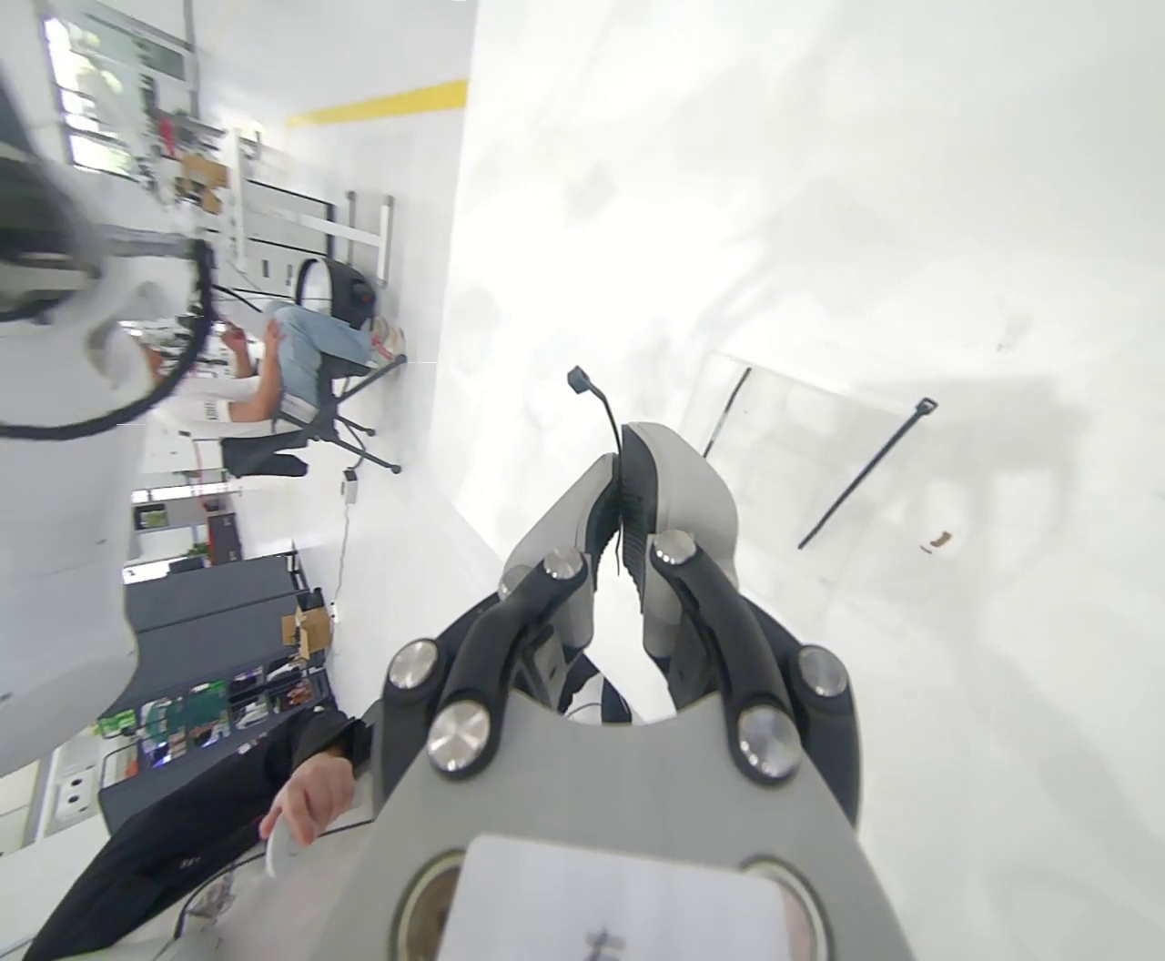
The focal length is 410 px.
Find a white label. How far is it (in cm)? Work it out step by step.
Location: (528, 899)
Edge pixels: (455, 898), (781, 898)
Apparent size = 781 − 455 = 326 px
True size ≈ 3.7 cm
Distance from the camera = focal length × true size ÷ apparent size = 410 × 3.7 ÷ 326 = 4.7 cm
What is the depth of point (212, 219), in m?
1.934
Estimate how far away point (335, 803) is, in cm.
53.3
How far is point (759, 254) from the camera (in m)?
0.207
